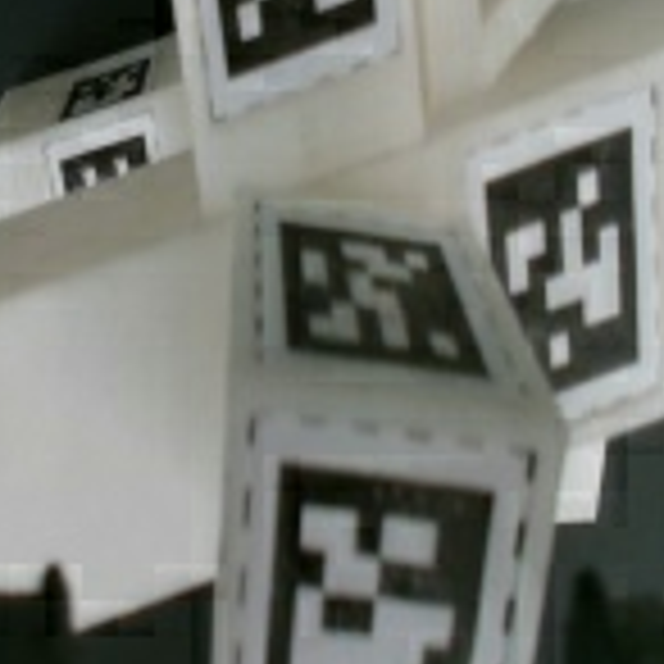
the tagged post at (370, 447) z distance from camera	0.071 m
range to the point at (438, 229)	0.094 m
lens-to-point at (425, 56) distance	0.103 m
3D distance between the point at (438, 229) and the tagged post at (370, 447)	0.029 m
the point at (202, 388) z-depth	0.102 m
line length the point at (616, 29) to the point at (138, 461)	0.079 m
